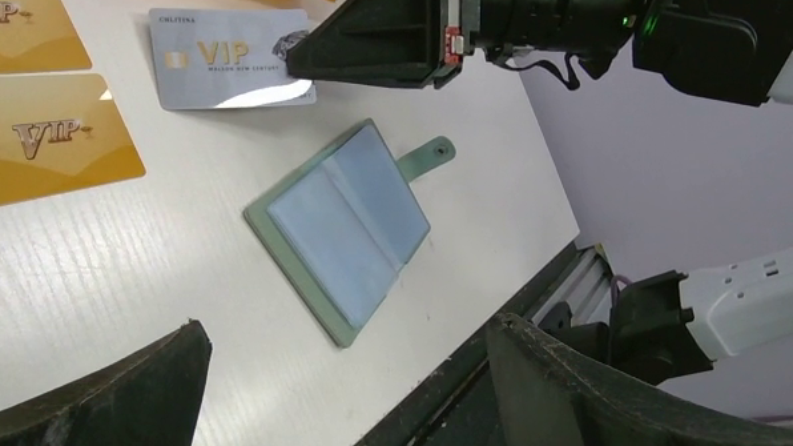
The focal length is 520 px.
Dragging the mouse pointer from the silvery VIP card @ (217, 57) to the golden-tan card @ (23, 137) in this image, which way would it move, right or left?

Left.

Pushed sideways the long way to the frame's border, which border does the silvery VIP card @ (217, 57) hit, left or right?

Right.

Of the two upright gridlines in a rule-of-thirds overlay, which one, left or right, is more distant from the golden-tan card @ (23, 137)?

Right.

